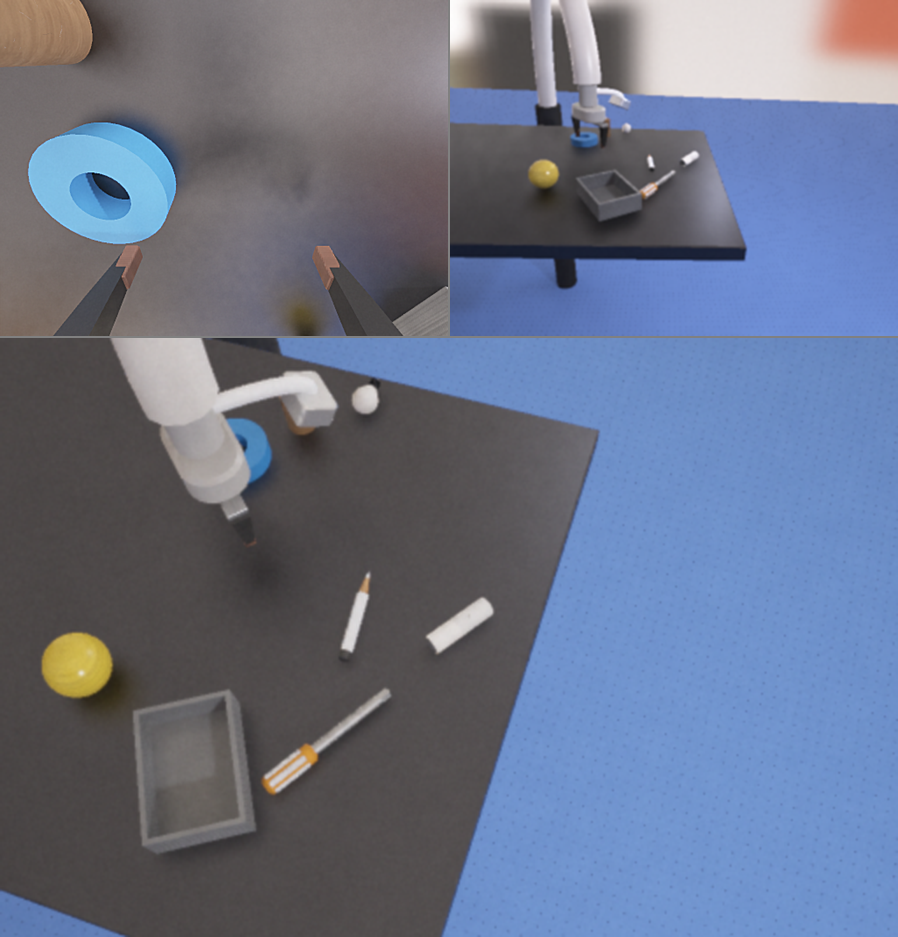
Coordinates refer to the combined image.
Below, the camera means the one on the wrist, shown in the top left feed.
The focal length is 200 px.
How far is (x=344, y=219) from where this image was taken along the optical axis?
0.13 metres

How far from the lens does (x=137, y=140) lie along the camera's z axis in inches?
3.97

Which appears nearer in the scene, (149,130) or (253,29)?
(253,29)

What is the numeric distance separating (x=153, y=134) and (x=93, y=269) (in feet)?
0.46

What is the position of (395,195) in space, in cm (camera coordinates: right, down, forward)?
(10.7, 1.7, 12.3)

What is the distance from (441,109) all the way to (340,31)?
0.219 ft

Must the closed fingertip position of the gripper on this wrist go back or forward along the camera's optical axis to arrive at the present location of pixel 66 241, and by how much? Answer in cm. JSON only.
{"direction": "forward", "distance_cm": 4.1}

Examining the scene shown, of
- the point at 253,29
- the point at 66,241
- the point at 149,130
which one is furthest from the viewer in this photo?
the point at 66,241

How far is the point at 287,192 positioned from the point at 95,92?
119 mm

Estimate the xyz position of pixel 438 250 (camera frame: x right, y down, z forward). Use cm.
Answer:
(15.9, 6.1, 14.6)

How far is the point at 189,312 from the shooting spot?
7.86 inches

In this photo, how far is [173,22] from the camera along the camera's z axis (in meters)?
0.08

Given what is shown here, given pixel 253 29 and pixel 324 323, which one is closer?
pixel 253 29

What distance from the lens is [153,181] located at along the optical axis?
10.0 cm

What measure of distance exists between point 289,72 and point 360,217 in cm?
10.7

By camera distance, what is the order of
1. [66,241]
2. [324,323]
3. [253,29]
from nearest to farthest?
[253,29] → [66,241] → [324,323]

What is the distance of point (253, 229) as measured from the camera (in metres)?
0.14

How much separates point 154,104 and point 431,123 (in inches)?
5.59

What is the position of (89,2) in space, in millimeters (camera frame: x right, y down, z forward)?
(-55, -67, 81)

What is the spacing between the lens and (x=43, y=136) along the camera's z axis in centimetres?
11.0

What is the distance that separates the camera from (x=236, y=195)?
0.13 meters

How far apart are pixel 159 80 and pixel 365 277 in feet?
0.69

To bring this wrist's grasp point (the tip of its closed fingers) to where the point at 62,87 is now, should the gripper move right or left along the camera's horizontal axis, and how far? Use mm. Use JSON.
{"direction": "left", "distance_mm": 81}

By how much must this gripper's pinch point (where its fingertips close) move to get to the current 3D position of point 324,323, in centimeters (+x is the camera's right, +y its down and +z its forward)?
(10.2, 11.3, 9.2)

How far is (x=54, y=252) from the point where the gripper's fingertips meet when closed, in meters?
0.15

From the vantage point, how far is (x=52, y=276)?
0.575ft
